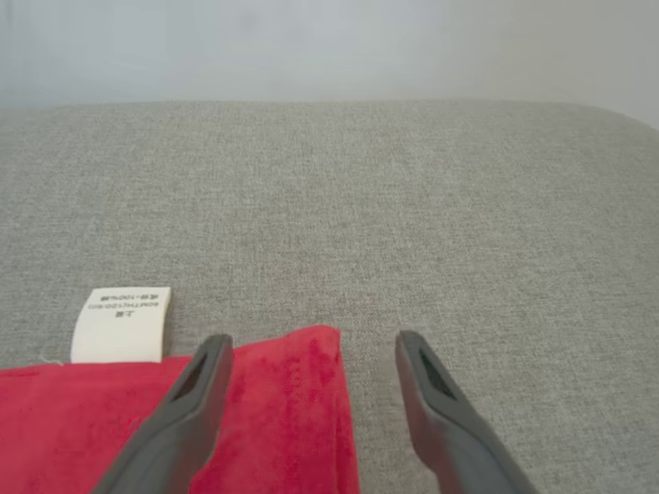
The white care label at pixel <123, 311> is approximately 2.9 centimeters in width.
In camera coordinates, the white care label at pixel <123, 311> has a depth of 13.8 centimeters.
